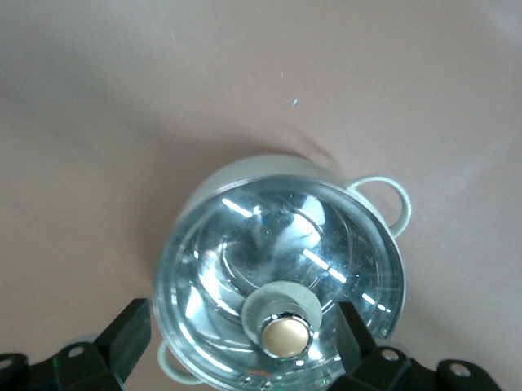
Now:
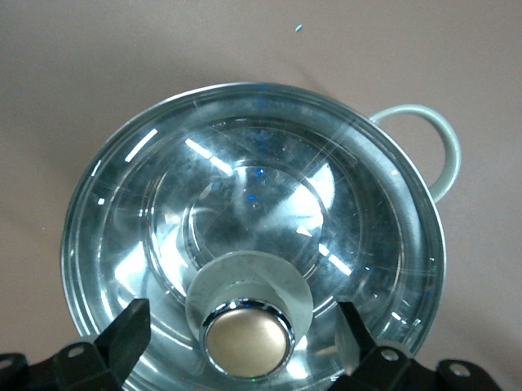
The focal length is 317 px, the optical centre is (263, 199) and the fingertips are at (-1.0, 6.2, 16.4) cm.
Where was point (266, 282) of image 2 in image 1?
[292, 299]
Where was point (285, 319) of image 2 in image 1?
[306, 321]
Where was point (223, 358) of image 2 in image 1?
[272, 347]
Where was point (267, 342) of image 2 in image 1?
[297, 336]
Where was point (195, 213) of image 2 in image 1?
[227, 248]
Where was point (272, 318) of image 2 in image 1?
[298, 321]
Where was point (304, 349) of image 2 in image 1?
[317, 337]
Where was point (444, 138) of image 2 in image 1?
[401, 196]
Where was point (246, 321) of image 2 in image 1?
[283, 325]
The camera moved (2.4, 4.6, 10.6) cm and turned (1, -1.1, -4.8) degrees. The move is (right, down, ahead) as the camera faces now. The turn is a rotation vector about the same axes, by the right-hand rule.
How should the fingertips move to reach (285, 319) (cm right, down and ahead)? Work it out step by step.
Same point in image 1: (306, 321)
Lens distortion: small, but there's too little parallax to triangulate reliably
Depth ≈ 14.6 cm
Right of the camera = (x - centre x) · depth / focal length = (285 - 263) · 14.6 / 317 = 1.0 cm
Down from the camera = (y - centre y) · depth / focal length = (319 - 199) · 14.6 / 317 = 5.5 cm
From the fingertips = (right, down, depth) - fingertips = (1.0, 5.5, 14.6) - (-1.0, 6.2, 16.4) = (2.0, -0.7, -1.8) cm
Is that point where the fingertips would close? maybe
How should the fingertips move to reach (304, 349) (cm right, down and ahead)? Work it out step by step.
Same point in image 1: (317, 337)
Lens distortion: small
Corrected for the turn = (317, 337) rotated by (-1, 1.1, 4.8) degrees = (312, 348)
Parallax in x = 312 - 304 = 8 px, too small to triangulate
Depth ≈ 24.2 cm
Right of the camera ≈ 3.2 cm
Down from the camera ≈ 11.6 cm
From the fingertips = (right, down, depth) - fingertips = (3.2, 11.6, 24.2) - (-1.0, 6.2, 16.4) = (4.2, 5.4, 7.8) cm
Is that point where the fingertips would close? no
